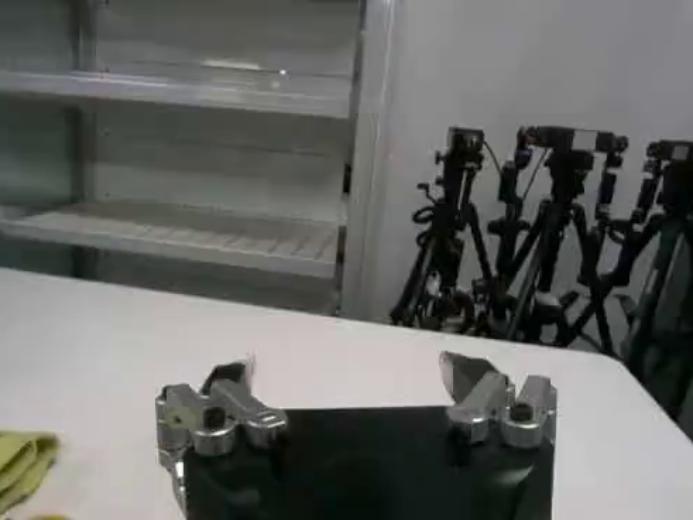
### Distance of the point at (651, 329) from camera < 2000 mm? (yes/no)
yes

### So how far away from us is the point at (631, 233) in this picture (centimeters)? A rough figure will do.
~124 cm

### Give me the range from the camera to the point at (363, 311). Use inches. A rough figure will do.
~64 in

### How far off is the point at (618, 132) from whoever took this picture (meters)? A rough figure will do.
~1.45 m

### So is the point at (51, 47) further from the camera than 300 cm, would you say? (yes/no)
no

